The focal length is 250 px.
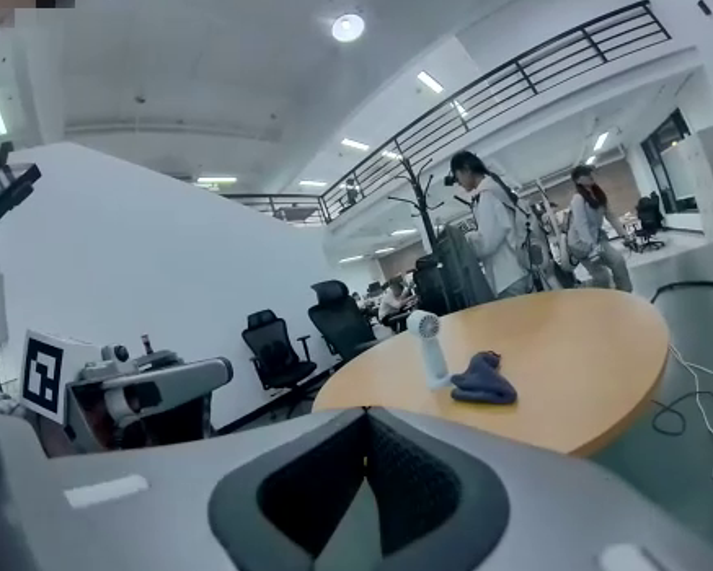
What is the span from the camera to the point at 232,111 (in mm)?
4157

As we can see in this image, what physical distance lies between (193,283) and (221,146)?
171.11 inches

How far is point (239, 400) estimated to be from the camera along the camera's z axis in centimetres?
224.6

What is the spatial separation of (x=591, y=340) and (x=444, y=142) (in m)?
4.170

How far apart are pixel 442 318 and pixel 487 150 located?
314.9 centimetres

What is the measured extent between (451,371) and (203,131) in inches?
241.74

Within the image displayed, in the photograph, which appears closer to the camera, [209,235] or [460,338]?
[460,338]

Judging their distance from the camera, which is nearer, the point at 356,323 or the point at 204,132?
the point at 356,323

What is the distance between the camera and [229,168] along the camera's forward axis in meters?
5.637

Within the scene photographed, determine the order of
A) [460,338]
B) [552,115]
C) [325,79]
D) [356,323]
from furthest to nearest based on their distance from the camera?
[325,79] > [552,115] > [356,323] > [460,338]

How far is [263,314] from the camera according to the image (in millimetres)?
2613

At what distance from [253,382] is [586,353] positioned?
273.2 cm

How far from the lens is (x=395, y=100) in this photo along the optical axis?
179.97 inches

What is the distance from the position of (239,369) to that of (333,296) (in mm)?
1503

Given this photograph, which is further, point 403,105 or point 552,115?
point 403,105

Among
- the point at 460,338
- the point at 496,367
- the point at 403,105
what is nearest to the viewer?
the point at 496,367

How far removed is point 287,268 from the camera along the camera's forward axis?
322.2 centimetres

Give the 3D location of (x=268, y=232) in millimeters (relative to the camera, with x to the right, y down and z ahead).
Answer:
(-1164, -698, 3134)

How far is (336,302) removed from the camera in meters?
1.656

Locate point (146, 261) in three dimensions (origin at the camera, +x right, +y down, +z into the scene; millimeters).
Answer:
(-1977, -225, 1934)

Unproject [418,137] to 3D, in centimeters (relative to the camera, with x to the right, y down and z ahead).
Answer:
(109.9, -270.5, 401.3)

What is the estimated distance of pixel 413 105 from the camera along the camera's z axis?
477.3cm

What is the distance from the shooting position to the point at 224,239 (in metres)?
2.632
